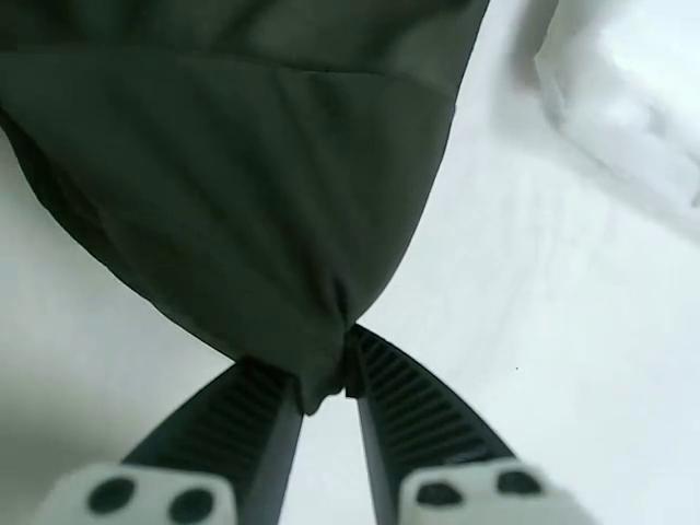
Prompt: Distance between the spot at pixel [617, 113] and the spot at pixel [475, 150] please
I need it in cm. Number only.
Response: 4.9

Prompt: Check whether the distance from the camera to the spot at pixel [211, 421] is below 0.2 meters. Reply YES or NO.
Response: YES

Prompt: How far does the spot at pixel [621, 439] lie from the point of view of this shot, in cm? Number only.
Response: 21.3

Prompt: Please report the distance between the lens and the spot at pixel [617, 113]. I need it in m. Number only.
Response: 0.163

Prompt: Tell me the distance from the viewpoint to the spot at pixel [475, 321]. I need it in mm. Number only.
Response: 200

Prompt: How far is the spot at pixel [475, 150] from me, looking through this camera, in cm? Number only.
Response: 18.9

